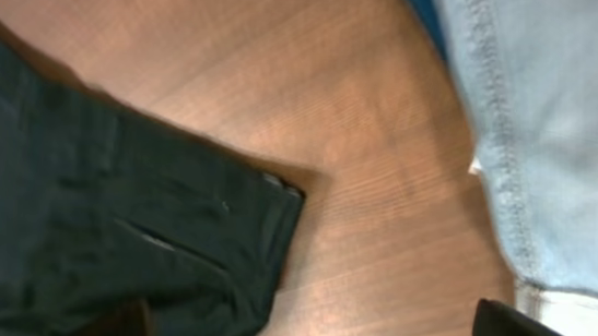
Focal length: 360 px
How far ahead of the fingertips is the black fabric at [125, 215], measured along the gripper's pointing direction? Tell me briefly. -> The black fabric at [125, 215]: 0.190 meters.
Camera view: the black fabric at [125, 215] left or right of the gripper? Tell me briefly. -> Left, I think.
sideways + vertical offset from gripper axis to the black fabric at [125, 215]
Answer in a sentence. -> The gripper should go 0.168 meters left and 0.077 meters down.
